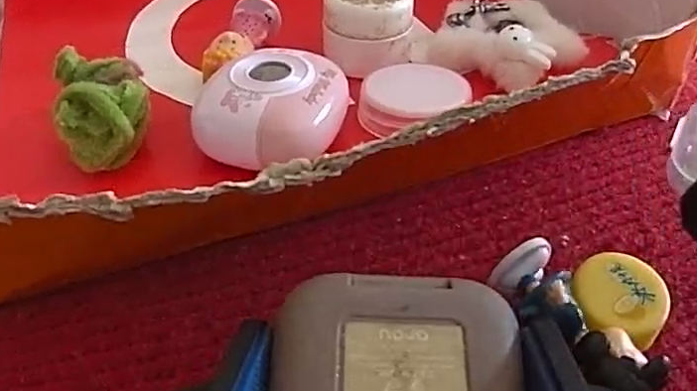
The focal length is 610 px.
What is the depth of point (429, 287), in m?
0.117
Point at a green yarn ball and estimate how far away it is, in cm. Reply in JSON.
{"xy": [99, 109], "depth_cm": 16.3}
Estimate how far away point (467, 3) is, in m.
0.257
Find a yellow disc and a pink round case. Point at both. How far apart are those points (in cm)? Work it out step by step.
Yellow disc: pixel (621, 298), depth ~ 15.4 cm
Pink round case: pixel (268, 109), depth ~ 17.1 cm
Offset in the image plane ~ 11.0 cm
Depth offset = 17.1 - 15.4 = 1.7 cm
Total distance = sqrt(offset in the image plane**2 + depth offset**2) = sqrt(11.0**2 + 1.7**2) = 11.1 cm
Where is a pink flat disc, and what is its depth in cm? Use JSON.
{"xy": [412, 99], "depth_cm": 20.1}
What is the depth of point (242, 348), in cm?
10.6
